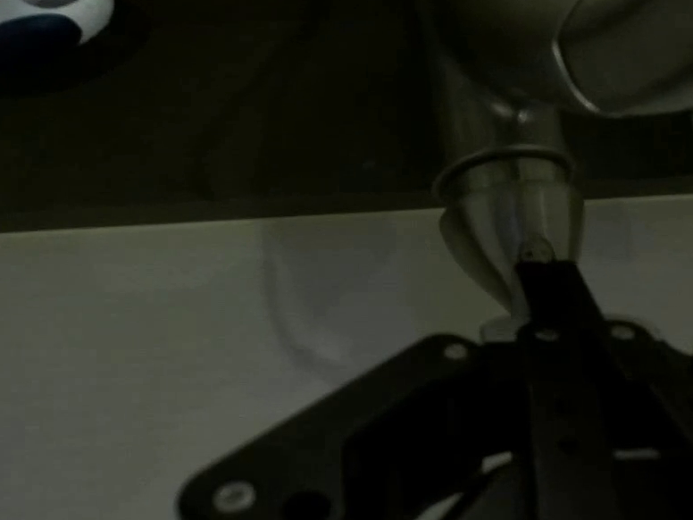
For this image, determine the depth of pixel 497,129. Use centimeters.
20 centimeters.

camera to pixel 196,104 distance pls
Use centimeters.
34 centimeters.

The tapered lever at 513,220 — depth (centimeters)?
19 centimeters.

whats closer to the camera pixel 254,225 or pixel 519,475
Pixel 519,475.

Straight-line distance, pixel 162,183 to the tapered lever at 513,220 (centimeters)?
20 centimeters.

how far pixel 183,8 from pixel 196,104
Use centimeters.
5 centimeters.

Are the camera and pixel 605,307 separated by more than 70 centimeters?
Nope.

